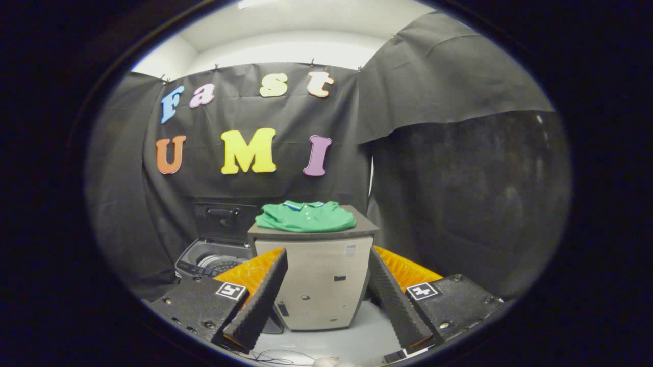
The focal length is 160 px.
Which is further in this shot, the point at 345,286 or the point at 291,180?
the point at 291,180

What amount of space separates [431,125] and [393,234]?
0.69 metres

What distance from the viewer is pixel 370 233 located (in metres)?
0.46

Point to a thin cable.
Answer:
[273,360]

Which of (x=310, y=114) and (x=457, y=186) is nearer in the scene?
(x=457, y=186)

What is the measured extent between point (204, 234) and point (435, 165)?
1162mm

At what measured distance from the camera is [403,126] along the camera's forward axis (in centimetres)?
71.1

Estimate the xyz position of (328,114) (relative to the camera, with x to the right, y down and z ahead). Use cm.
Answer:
(-1.6, -54.4, 100.5)

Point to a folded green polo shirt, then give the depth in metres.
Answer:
(306,216), 0.513 metres

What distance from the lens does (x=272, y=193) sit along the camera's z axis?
3.246 feet

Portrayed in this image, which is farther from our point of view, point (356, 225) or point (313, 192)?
point (313, 192)

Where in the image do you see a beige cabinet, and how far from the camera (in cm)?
[319, 278], 45.6 cm

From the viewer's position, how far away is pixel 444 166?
518 mm

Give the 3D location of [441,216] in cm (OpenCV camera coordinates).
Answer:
(44.4, 14.6, 54.5)

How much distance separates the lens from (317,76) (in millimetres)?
937

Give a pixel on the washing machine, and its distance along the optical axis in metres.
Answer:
(211,262), 0.538 metres

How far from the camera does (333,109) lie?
3.297 feet

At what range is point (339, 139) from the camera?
1052 millimetres

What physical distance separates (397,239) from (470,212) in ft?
1.61

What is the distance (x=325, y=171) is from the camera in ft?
3.50

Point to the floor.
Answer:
[352,339]

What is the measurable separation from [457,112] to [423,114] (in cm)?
16.9
